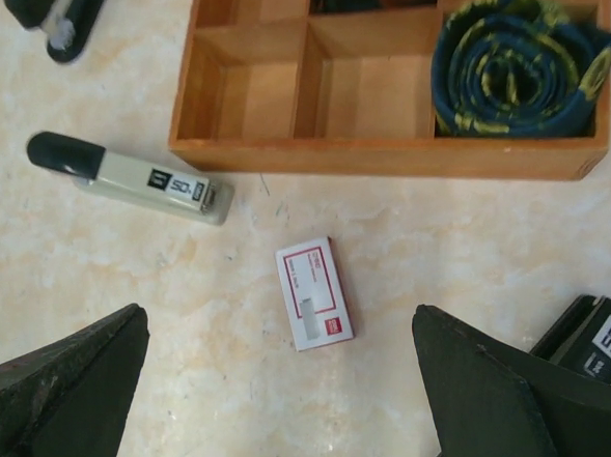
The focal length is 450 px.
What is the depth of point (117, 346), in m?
0.122
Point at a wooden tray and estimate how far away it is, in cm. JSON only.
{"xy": [305, 97], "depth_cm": 30.8}
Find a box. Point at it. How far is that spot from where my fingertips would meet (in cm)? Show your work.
Where the fingertips would meet: at (282, 312), depth ≈ 14.9 cm
Box: at (305, 260), depth ≈ 30.1 cm
Ahead = object depth − fingertip depth = 30.1 − 14.9 = 15.2 cm
Right of the fingertips ≈ 1.1 cm
Down from the fingertips ≈ -1.4 cm
Straight-line distance = √(ahead² + right² + down²) = √(15.2² + 1.1² + (-1.4)²) = 15.3 cm
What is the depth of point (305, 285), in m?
0.298
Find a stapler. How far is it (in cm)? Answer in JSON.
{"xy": [76, 20], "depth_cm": 40.0}
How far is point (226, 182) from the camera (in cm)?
34.0
